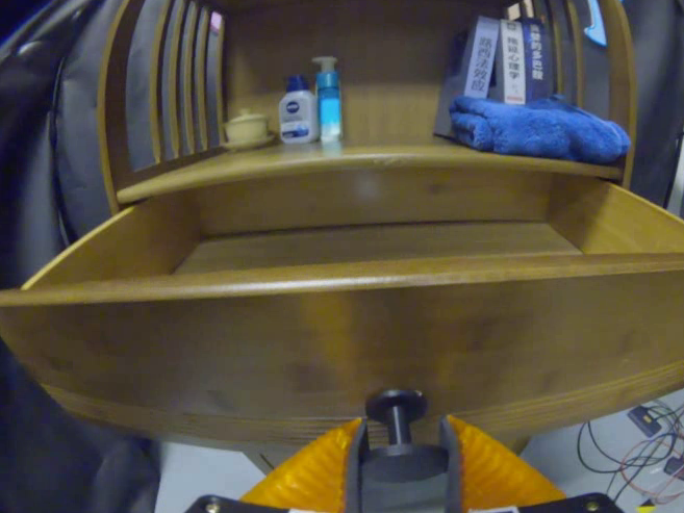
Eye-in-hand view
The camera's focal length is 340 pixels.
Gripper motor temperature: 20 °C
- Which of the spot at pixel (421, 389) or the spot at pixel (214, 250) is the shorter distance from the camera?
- The spot at pixel (421, 389)
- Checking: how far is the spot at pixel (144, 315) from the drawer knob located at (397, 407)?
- Roughly 11.9 cm
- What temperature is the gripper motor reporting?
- The gripper motor is reporting 20 °C.
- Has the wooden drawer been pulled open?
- Yes, the drawer is open.
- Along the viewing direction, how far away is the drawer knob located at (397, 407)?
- Roughly 13.0 cm
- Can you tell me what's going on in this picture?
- A gripper with orange fingers is at the dark knob of an open, empty wooden drawer, below a shelf holding bottles, a small lidded pot, books and a blue cloth.
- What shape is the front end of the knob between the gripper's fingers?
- It is round, like a disc.
